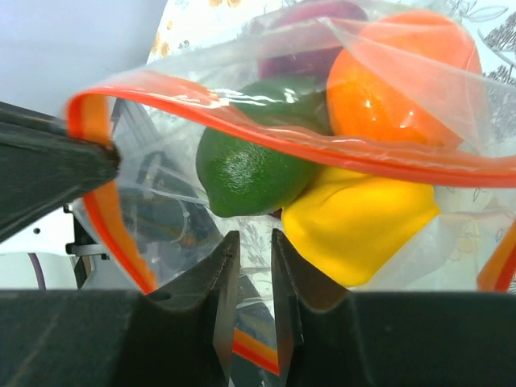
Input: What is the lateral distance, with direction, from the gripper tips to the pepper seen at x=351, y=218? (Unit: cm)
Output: right 5.1
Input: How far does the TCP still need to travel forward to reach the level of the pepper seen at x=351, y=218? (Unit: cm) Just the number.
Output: 1.9
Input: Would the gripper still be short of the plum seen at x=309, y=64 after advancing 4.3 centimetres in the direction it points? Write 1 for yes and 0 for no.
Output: 1
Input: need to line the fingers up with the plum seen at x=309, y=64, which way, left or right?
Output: right
